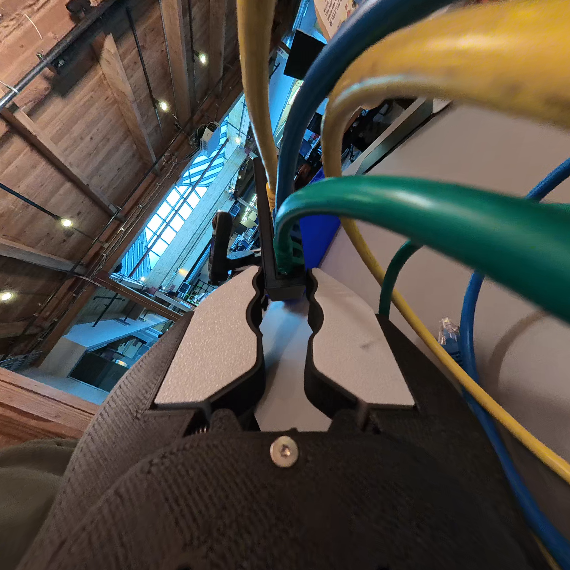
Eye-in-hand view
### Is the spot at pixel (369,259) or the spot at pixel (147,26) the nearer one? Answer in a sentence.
Of the spot at pixel (369,259) and the spot at pixel (147,26), the lower depth value goes to the spot at pixel (369,259).

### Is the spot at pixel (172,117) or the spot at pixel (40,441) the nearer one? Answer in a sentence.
Of the spot at pixel (172,117) and the spot at pixel (40,441), the lower depth value goes to the spot at pixel (40,441).

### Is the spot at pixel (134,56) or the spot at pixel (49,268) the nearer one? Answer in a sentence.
Of the spot at pixel (134,56) and the spot at pixel (49,268), the lower depth value goes to the spot at pixel (134,56).

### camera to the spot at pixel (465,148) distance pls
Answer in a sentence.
Seen from the camera, the spot at pixel (465,148) lies at a depth of 0.28 metres.

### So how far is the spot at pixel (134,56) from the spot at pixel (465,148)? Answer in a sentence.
The segment joining the spot at pixel (134,56) and the spot at pixel (465,148) has a length of 4.84 metres.

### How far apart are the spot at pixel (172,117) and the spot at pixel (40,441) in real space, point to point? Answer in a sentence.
The vector from the spot at pixel (172,117) to the spot at pixel (40,441) has a length of 6.19 metres.

